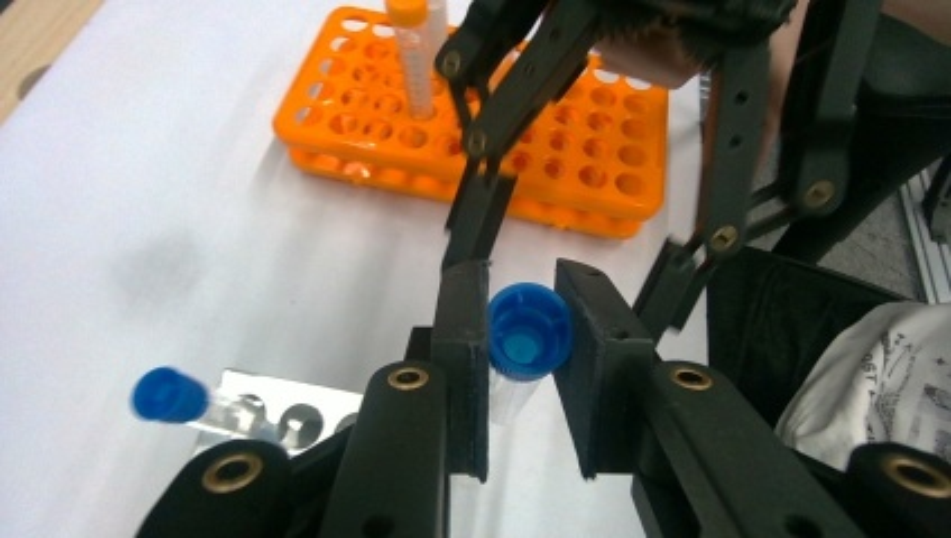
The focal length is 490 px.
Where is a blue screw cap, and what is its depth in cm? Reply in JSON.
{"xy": [530, 314], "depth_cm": 9.4}
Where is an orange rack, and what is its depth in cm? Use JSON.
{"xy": [586, 158], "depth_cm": 29.9}
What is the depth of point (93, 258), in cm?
30.2
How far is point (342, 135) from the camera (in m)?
0.296
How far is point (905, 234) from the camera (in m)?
1.137
